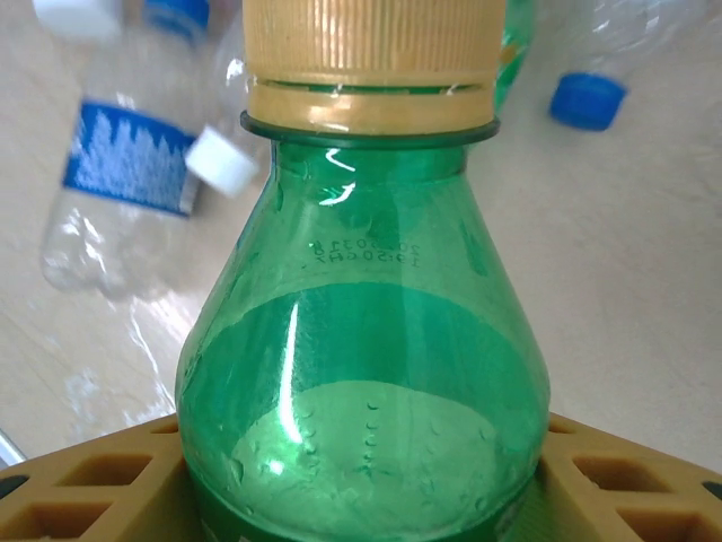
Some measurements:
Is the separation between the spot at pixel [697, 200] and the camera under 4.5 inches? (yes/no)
no

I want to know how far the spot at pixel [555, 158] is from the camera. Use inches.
Its depth is about 9.2 inches.

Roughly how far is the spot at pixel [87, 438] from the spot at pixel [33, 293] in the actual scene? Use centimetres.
I get 9.0 centimetres.

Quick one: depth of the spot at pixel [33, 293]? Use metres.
Roughly 0.257 metres from the viewpoint.

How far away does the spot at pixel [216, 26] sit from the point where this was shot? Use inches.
It's 9.5 inches away.

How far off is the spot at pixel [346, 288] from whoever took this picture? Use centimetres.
I'd say 5.7 centimetres.

